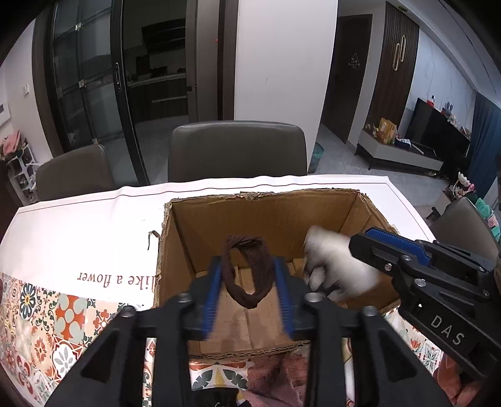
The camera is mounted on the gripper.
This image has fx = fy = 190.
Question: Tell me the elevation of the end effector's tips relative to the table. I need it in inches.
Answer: I'd estimate 6.2 in.

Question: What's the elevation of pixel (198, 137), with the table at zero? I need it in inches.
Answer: Its height is 3.0 in.

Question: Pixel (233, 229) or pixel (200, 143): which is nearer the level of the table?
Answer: Pixel (200, 143) is lower.

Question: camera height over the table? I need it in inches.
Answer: It's 10.9 in up.

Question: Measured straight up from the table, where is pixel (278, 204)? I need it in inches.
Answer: It's 5.3 in up.

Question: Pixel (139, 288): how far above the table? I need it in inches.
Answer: It's 0.0 in up.

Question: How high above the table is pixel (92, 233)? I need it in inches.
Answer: It's 0.0 in up.

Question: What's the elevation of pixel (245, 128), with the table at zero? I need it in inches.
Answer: Its height is 3.7 in.

